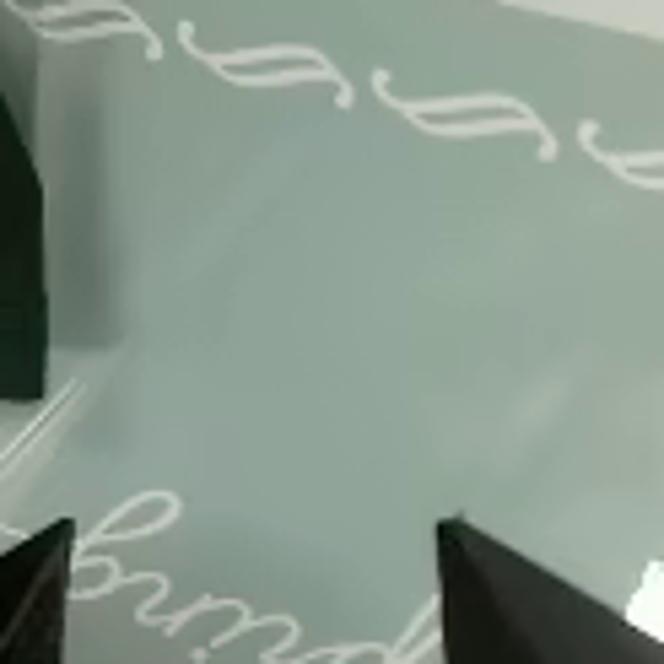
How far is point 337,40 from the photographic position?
0.684 ft

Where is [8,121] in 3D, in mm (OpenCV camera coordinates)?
(-59, -39, 222)

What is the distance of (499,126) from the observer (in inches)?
8.21

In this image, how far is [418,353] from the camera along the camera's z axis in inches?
9.05

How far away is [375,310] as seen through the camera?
0.749ft

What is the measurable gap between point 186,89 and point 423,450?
8.1cm

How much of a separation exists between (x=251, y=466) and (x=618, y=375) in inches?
2.93

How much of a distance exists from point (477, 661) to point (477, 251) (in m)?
0.074

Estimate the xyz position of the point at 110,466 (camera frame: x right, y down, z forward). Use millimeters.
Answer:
(-46, 28, 258)

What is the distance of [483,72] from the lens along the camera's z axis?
205 millimetres

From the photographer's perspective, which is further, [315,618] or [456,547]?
[315,618]

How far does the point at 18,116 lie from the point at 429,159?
0.078m

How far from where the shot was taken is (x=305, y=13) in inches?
8.18

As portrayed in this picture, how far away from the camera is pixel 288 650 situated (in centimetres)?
26.6

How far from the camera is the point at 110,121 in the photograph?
225 mm

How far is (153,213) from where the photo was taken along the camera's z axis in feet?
0.758

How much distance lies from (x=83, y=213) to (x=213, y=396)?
4.4cm

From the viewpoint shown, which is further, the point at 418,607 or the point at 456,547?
the point at 418,607

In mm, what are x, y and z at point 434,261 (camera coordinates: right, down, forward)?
(18, -12, 222)

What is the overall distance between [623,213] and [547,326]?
2.5cm
